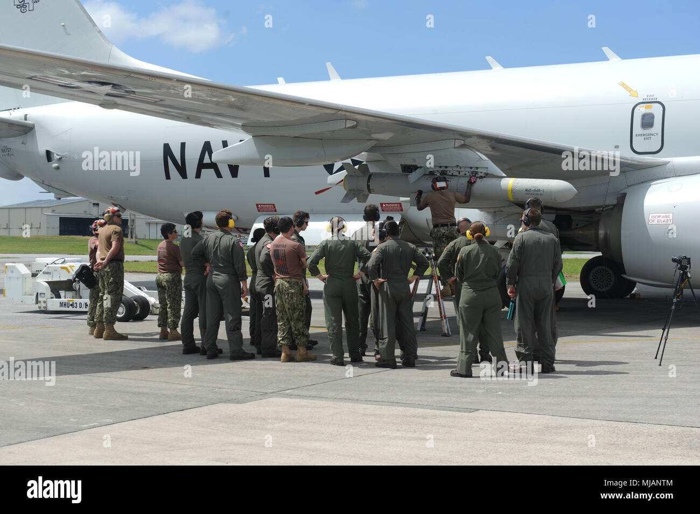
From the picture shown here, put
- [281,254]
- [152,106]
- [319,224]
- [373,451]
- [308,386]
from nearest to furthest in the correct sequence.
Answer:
[373,451]
[308,386]
[281,254]
[152,106]
[319,224]

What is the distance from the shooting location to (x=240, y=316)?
9805mm

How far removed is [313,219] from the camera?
1677 cm

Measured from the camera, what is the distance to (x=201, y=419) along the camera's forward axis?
6.34 metres

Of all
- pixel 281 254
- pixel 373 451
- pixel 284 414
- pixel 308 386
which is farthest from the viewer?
pixel 281 254

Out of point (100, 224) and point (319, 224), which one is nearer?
point (100, 224)

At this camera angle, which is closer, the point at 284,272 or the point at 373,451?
the point at 373,451

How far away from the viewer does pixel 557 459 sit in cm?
496

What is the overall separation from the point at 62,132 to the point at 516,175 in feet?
37.5

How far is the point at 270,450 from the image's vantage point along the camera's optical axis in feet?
17.4

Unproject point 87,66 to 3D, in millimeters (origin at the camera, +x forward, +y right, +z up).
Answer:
(9289, -3364, 2443)

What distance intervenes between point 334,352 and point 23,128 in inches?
522

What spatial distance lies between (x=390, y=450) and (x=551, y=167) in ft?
31.5

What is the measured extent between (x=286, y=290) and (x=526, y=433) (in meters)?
4.55

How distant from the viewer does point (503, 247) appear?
15.8 meters

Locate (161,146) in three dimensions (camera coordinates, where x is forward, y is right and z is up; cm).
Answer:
(1758, -458, 269)

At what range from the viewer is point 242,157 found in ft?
41.4

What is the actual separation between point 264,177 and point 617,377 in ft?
34.1

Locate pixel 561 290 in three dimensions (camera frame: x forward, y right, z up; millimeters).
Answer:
(13445, 3930, -629)

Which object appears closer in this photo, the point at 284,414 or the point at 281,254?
the point at 284,414

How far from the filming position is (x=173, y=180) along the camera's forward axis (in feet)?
58.0

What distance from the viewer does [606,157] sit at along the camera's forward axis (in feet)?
42.2

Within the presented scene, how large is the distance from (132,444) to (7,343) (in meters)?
6.72
